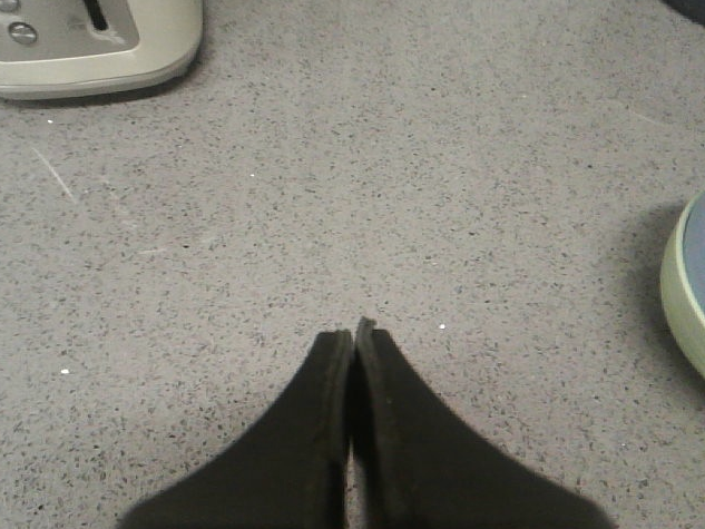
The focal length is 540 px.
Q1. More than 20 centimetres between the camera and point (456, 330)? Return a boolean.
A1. true

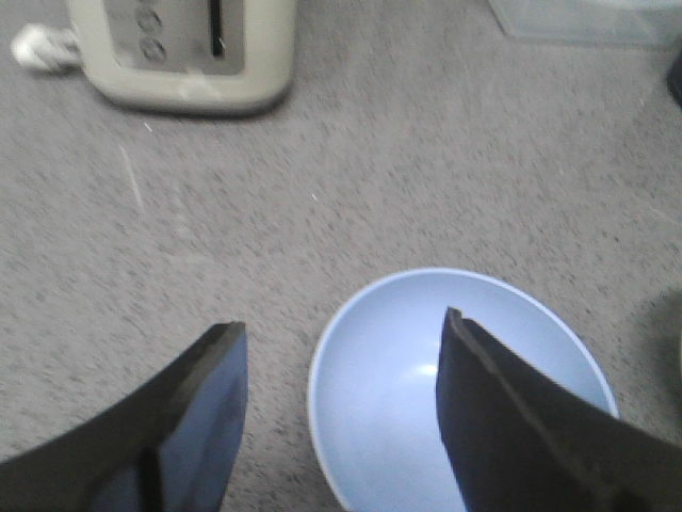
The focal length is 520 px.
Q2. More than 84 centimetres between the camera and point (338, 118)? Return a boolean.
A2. false

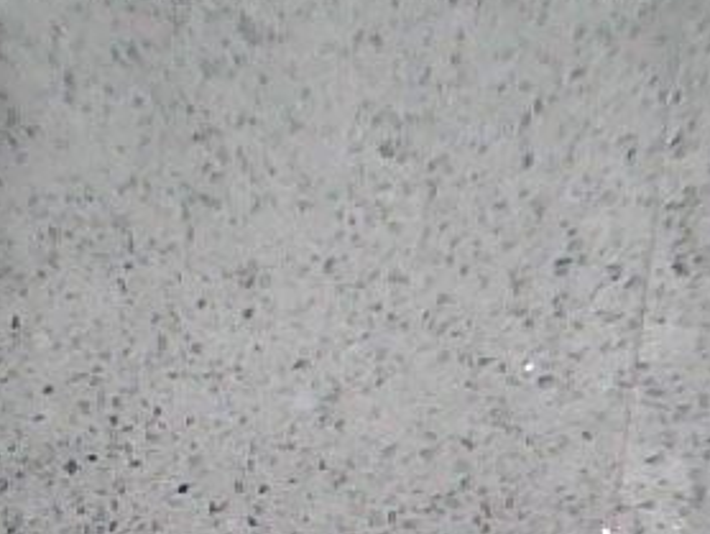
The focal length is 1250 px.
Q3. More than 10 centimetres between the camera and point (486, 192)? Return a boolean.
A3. true

